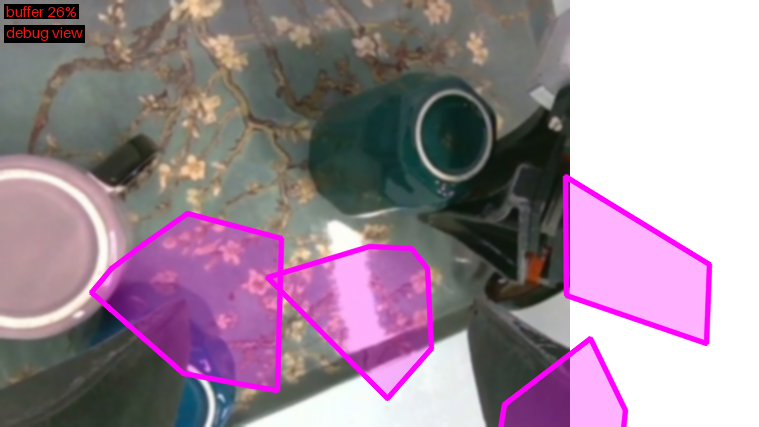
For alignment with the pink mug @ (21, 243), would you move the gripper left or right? Left
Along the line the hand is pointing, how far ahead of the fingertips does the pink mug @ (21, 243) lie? 75 mm
